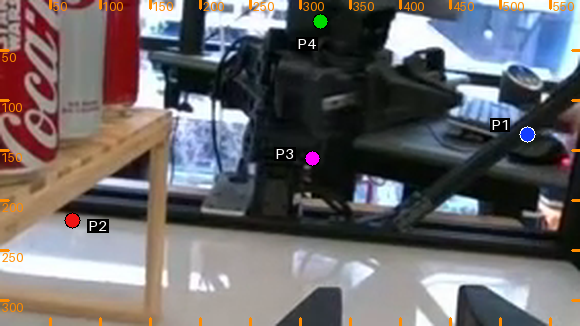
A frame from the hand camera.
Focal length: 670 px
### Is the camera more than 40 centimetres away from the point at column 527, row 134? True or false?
True.

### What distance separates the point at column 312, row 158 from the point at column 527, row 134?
Approximately 24.7 centimetres.

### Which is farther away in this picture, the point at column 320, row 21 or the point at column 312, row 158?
The point at column 312, row 158.

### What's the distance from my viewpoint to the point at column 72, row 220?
Approximately 74.0 centimetres.

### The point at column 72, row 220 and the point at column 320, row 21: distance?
Approximately 34.5 centimetres.

